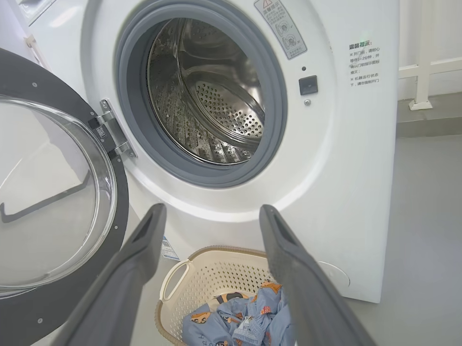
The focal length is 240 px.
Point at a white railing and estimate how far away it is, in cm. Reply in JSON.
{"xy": [427, 67], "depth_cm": 76.2}
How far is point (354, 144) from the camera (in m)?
0.294
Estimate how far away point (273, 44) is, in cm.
28.9
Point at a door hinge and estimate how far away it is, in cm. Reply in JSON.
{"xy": [106, 119], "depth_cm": 48.5}
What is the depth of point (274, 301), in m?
0.408
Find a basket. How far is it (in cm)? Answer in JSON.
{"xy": [226, 269], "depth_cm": 56.8}
